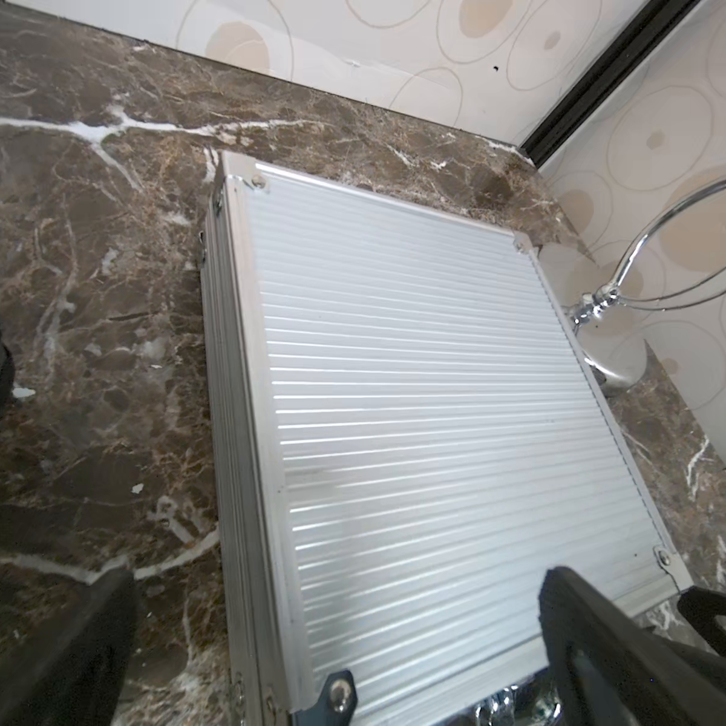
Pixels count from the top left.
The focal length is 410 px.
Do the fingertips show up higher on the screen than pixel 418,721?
Yes.
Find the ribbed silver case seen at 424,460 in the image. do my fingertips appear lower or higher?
Lower.
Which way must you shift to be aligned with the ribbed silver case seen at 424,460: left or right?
Right.
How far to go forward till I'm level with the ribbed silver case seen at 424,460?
Roughly 60 millimetres.
